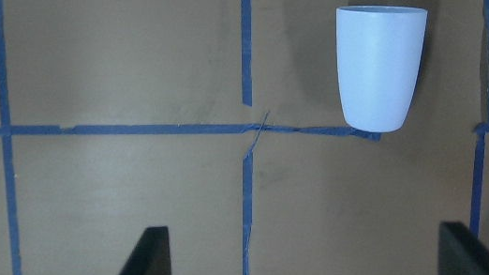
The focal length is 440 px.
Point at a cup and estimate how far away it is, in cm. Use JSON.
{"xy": [377, 38], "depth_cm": 36.0}
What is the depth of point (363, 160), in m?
0.447
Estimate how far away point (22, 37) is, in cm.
42.8
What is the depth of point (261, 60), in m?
0.433
